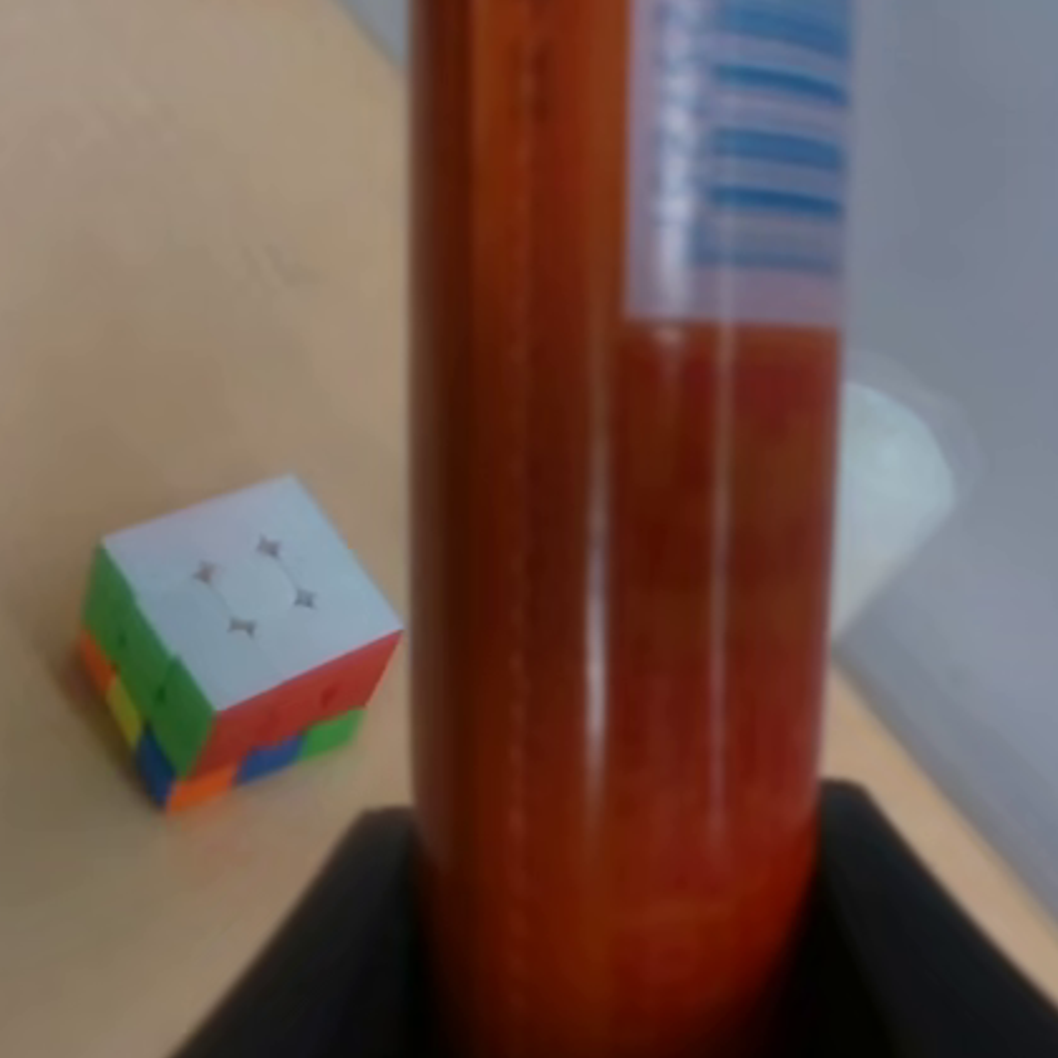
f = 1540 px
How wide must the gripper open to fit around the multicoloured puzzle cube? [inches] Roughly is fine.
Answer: Approx. 3 in
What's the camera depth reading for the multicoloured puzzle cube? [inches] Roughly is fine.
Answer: Approx. 15 in
